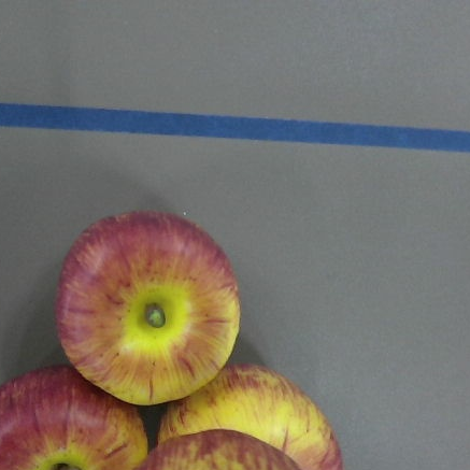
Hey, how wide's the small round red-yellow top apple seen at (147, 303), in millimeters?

Around 64 millimeters, I'd say.

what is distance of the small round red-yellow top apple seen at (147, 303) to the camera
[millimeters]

Approximately 173 millimeters.

